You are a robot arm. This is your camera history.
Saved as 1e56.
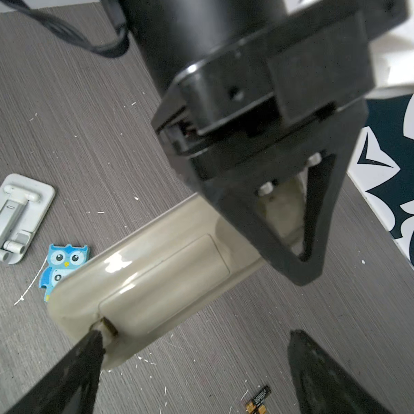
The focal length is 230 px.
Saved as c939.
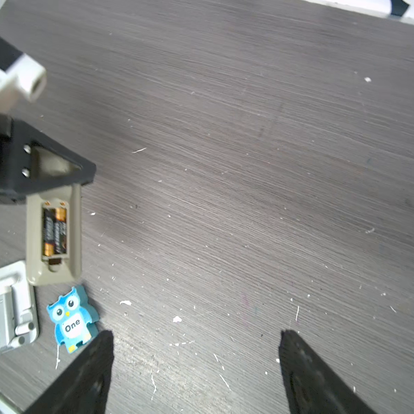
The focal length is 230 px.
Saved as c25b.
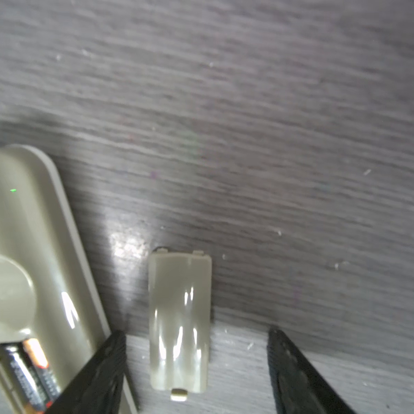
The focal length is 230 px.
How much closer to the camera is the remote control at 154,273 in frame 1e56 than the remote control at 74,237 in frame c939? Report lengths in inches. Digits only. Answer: 5.8
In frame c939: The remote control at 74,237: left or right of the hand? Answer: left
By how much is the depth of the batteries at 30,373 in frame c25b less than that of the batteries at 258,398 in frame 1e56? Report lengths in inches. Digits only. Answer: 9.4
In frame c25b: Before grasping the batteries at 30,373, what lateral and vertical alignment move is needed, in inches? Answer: left 2.5, then down 0.1
